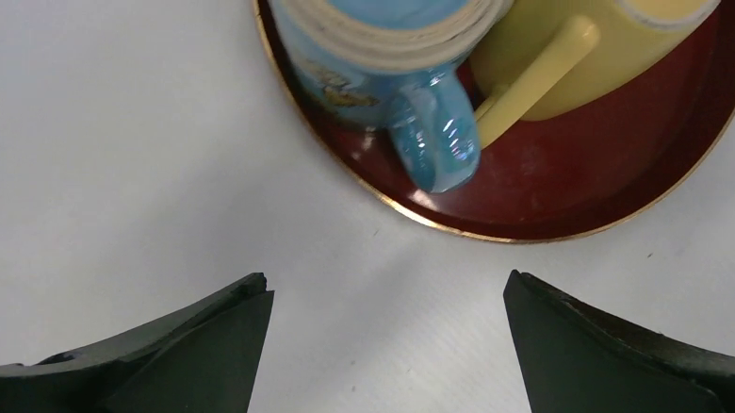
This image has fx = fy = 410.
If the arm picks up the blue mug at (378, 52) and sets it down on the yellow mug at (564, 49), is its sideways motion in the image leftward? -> no
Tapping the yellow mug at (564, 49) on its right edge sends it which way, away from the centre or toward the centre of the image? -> toward the centre
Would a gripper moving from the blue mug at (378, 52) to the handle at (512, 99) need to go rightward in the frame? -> yes
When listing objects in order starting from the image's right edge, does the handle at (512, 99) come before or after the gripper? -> before
